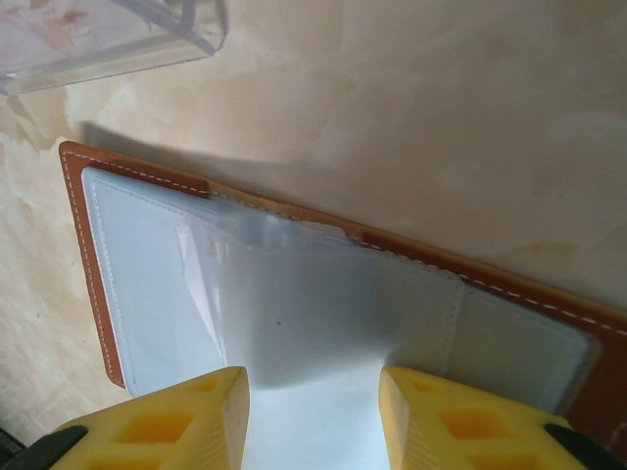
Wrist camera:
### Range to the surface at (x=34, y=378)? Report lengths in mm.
~257 mm.

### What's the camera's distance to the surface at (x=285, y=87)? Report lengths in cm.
~8.1 cm.

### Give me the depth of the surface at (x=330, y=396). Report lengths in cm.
~10.1 cm.

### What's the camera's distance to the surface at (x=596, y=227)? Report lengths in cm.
~6.2 cm.

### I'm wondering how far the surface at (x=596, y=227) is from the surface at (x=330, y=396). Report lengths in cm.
~7.2 cm.

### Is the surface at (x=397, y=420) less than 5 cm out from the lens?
No.

